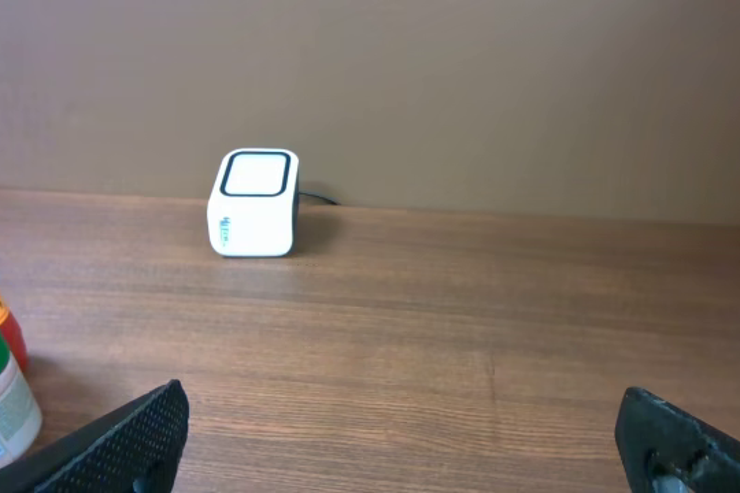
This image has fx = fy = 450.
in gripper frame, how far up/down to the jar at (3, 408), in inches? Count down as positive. 4.2
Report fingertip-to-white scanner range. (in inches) 16.8
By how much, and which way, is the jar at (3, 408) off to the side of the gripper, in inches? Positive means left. 8.5
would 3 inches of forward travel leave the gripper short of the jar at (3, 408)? Yes.
